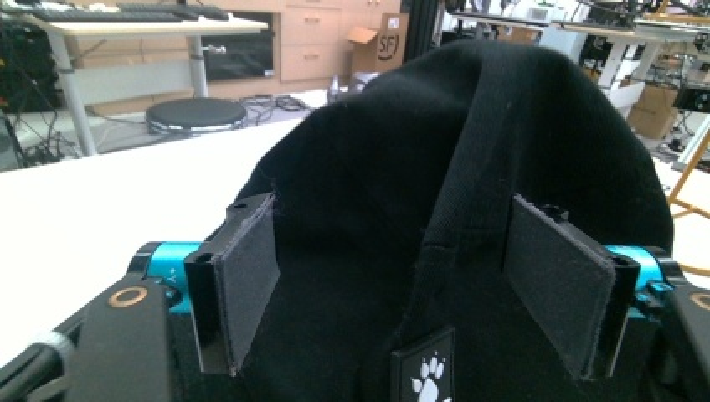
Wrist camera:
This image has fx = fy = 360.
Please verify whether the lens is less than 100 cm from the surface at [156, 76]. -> no
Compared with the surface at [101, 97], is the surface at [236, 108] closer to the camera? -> yes
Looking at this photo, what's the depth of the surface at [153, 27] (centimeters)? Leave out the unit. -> 128
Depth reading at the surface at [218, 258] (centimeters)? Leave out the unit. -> 7
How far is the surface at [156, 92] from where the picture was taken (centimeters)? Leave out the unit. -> 181
